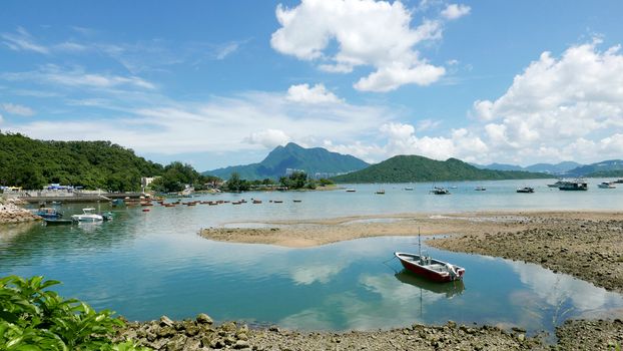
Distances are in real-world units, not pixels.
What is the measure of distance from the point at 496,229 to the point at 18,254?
61859 mm

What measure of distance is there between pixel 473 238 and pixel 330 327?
30.3 meters

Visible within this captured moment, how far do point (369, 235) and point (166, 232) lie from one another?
3297 centimetres

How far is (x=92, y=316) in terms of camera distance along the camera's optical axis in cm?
475

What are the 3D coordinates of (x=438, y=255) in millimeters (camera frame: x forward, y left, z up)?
(38125, -13255, -8330)

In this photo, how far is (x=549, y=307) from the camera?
22688 millimetres

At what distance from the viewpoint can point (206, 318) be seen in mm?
20922

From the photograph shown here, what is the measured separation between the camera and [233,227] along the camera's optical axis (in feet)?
212

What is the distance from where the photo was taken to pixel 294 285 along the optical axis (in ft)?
94.2

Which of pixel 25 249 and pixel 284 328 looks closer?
pixel 284 328

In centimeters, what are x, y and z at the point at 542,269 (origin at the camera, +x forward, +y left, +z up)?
(3092, -1959, -795)

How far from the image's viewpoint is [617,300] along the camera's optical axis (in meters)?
23.1

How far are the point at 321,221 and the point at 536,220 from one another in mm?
37858

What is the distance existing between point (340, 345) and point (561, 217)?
66567mm

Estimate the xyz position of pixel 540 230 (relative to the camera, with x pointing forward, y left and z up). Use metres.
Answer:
(46.88, -29.44, -7.02)

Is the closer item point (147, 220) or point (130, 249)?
point (130, 249)

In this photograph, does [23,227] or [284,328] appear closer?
[284,328]

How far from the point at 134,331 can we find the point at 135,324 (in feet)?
5.87

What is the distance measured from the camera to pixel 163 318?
20.5m

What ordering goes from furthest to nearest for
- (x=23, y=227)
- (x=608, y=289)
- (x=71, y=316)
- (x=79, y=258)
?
(x=23, y=227)
(x=79, y=258)
(x=608, y=289)
(x=71, y=316)

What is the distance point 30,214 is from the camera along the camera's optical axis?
77062 mm

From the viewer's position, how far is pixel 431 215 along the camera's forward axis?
75625mm

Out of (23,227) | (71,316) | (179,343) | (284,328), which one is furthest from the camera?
(23,227)
